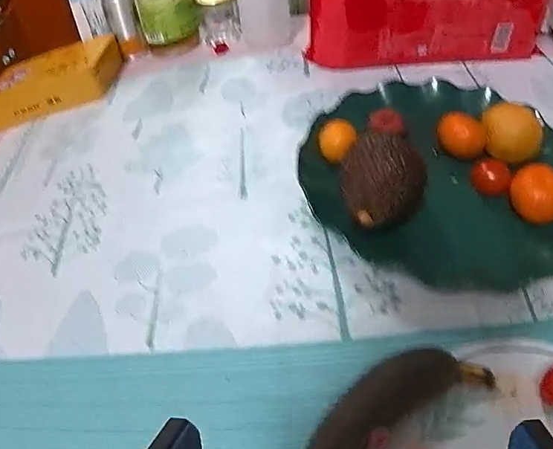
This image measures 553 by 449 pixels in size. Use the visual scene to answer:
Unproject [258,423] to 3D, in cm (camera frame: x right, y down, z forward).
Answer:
(-1.3, 11.2, 24.2)

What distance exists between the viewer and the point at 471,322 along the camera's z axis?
0.266m

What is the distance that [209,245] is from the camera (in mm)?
336

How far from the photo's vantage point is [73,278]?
1.098 ft

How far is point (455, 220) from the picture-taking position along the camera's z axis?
1.040ft

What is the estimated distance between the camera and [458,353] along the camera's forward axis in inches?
9.97

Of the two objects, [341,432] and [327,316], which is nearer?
[341,432]

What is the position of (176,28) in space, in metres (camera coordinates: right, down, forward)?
(-0.133, -0.252, 0.539)

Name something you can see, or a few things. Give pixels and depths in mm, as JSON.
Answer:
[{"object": "blackened banana", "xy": [360, 441], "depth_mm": 200}]

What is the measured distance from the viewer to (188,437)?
10.3cm

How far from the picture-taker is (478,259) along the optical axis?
0.952 feet

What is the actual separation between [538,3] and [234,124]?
14.33 inches

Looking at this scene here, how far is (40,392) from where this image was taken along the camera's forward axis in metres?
0.272

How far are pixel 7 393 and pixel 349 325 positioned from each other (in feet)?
0.824

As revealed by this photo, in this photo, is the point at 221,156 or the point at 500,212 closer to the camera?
the point at 500,212

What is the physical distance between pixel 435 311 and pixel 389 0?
31.3 cm

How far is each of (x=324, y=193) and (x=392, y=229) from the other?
0.055 m

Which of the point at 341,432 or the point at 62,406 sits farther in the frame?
the point at 62,406
